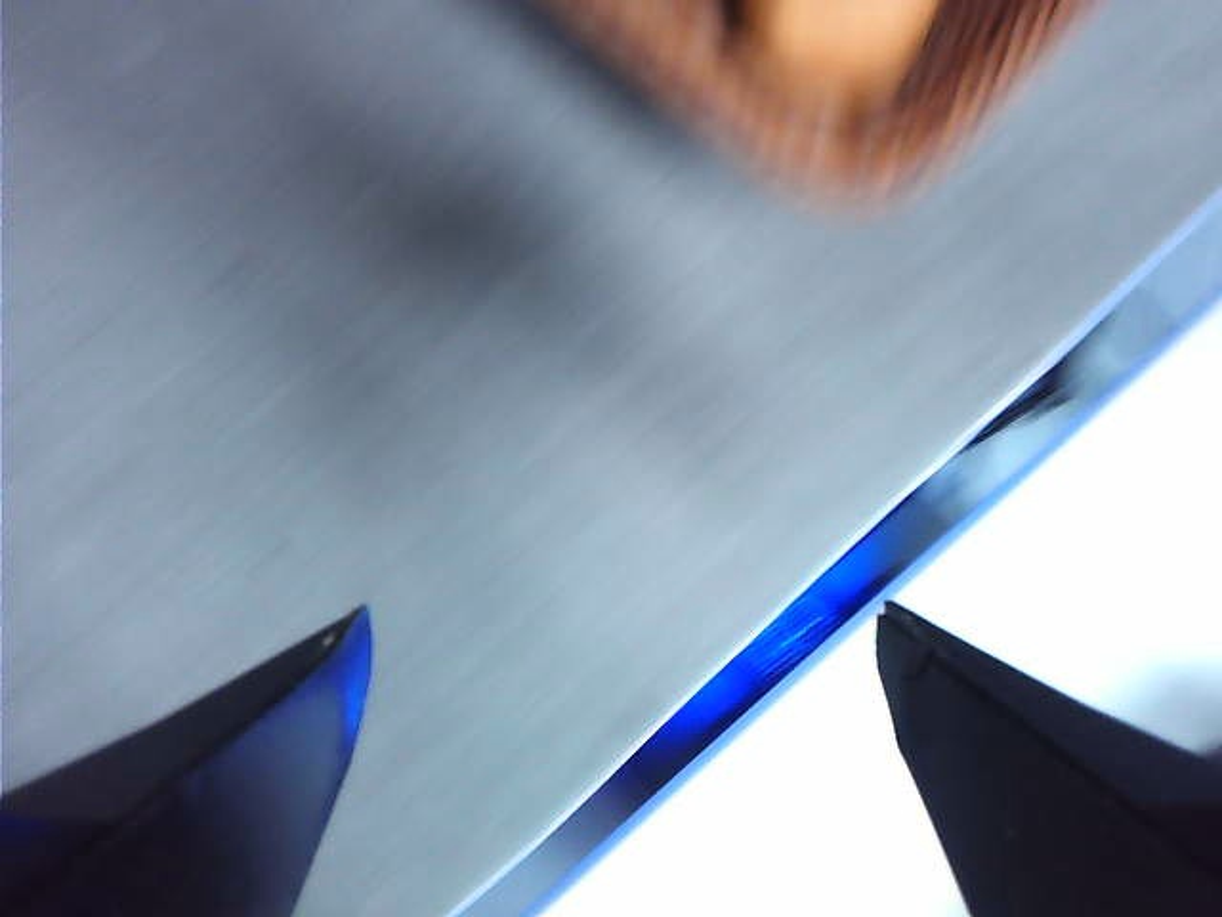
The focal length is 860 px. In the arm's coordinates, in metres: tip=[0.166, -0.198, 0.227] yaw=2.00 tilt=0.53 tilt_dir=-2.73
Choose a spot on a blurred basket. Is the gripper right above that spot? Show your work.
Blurred basket: pixel (823, 98)
Where the gripper would land: (623, 617)
Offset right in the picture ≈ 0.074 m
Offset up in the picture ≈ 0.183 m
Picture right, in the arm's axes = (cos(yaw), sin(yaw)) = (cos(2.00), sin(2.00)) = (-0.416, 0.909)
Picture up, in the arm's axes = (-sin(yaw), cos(yaw)) = (-0.909, -0.416)
Move = offset right * picture right + offset up * picture up = 0.074 * (-0.416, 0.909) + 0.183 * (-0.909, -0.416) = (-0.197, -0.009) m
New position = tip + move = (0.166, -0.198) + (-0.197, -0.009) = (-0.031, -0.207) m
Length of the move = sqrt((-0.197)^2 + (-0.009)^2) = 0.197 m
Lined up (within 0.02 m)? 0.197 >= 0.02, so no
